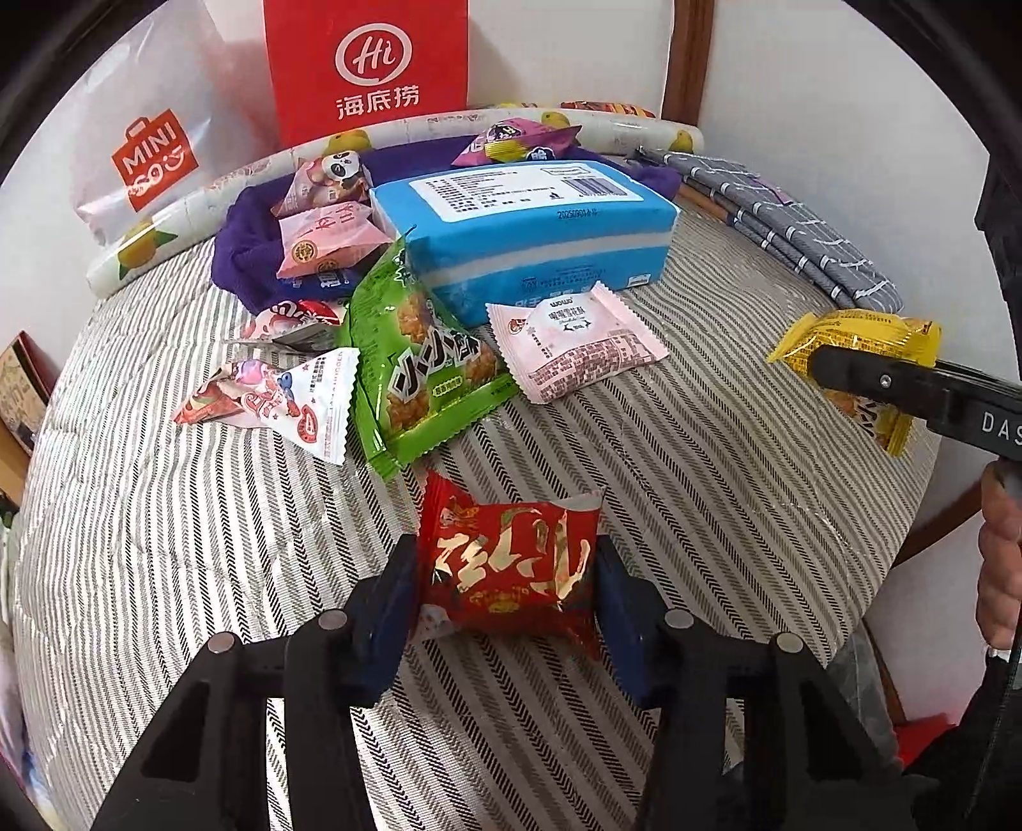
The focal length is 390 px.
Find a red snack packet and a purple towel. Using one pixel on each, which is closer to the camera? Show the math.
Red snack packet: pixel (502, 569), depth ~ 10.1 cm
Purple towel: pixel (250, 249), depth ~ 18.3 cm
Compare the depths: 10.1 < 18.3
Answer: red snack packet
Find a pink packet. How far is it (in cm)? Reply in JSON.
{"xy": [562, 344], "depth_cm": 16.2}
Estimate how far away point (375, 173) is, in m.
0.317
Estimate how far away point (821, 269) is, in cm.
24.3
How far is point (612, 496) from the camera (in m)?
0.142
